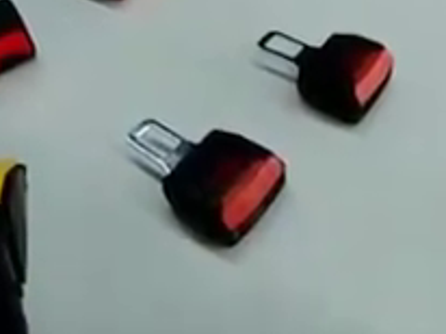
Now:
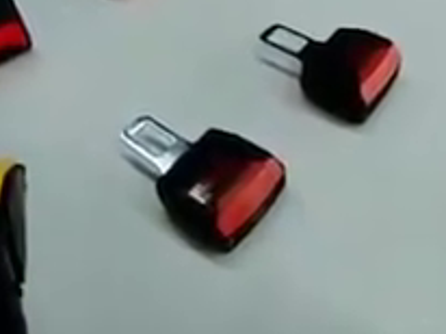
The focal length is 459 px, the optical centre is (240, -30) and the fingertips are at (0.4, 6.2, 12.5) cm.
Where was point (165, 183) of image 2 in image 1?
[170, 182]
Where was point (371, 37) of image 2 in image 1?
[364, 42]
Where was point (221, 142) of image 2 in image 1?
[224, 142]
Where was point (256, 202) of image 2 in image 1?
[257, 200]
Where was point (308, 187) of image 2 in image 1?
[306, 187]
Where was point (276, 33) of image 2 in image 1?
[272, 39]
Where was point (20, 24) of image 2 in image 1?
[24, 33]
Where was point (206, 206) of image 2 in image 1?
[210, 203]
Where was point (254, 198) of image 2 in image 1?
[255, 196]
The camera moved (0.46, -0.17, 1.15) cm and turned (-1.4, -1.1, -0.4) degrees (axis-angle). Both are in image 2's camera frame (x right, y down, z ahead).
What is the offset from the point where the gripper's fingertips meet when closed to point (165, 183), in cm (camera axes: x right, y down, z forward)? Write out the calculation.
Same point in image 1: (170, 182)
Lens distortion: noticeable, but triangulation still works here
With the camera's turn undone = (170, 182) rotated by (1.4, 1.1, 0.4) degrees = (178, 168)
Shift in y = 168 - 183 = -15 px
Pixels from centre = 168 - (-30) = 198 px
Depth = (focal length * move down - pixels from centre * move ahead) / shift = (459 * (-0.17) - 198 * 1.15) / (-15) = (-78.03 - 227.7) / (-15) = -305.73 / (-15) = 20.4 cm
Right of the camera: about -3.6 cm
Down from the camera: about 10.3 cm
From the fingertips = (right, down, depth) - fingertips = (-3.6, 10.3, 20.4) - (0.4, 6.2, 12.5) = (-4.0, 4.1, 7.9) cm
Would closing now pinch that exact spot? no
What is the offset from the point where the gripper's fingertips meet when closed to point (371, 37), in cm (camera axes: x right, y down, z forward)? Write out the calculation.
Same point in image 1: (364, 42)
Lens distortion: small
With the camera's turn undone = (364, 42) rotated by (1.4, 1.1, 0.4) degrees = (373, 32)
Shift in y = 32 - 37 = -5 px, too small to triangulate
Estimated depth: about 26.5 cm
Right of the camera: about 7.9 cm
Down from the camera: about 4.1 cm
From the fingertips = (right, down, depth) - fingertips = (7.9, 4.1, 26.5) - (0.4, 6.2, 12.5) = (7.5, -2.1, 14.0) cm
Would closing now pinch that exact spot? no
